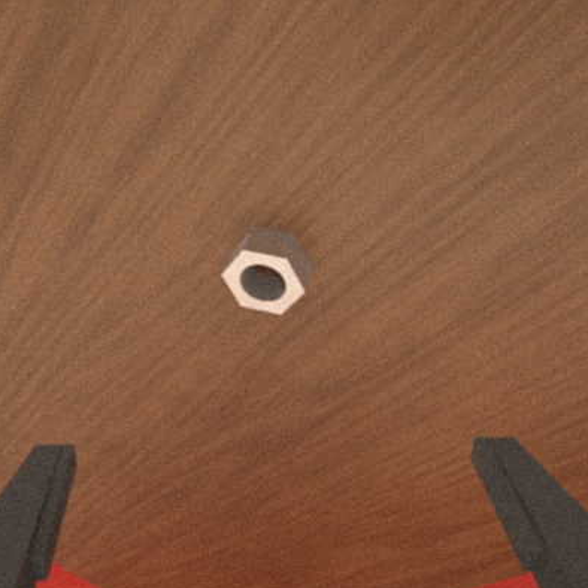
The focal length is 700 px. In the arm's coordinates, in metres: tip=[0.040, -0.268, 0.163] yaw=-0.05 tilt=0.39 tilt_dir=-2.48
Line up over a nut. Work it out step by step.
Nut: at (260, 284)
Going straight down, the gripper lands at: (356, 173)
Offset right in the image: about -0.028 m
Offset up in the image: about -0.048 m
Image right, in the arm's axes = (cos(yaw), sin(yaw)) = (cos(-0.05), sin(-0.05)) = (0.999, -0.050)
Image up, in the arm's axes = (-sin(yaw), cos(yaw)) = (0.050, 0.999)
Move = offset right * image right + offset up * image up = -0.028 * (0.999, -0.050) + (-0.048) * (0.050, 0.999) = (-0.030, -0.047) m
Goal = tip + move = (0.040, -0.268) + (-0.030, -0.047) = (0.010, -0.315) m
Length of the move = sqrt((-0.030)^2 + (-0.047)^2) = 0.056 m
Lined up before moving (within 0.02 m)? 0.056 >= 0.02, so no
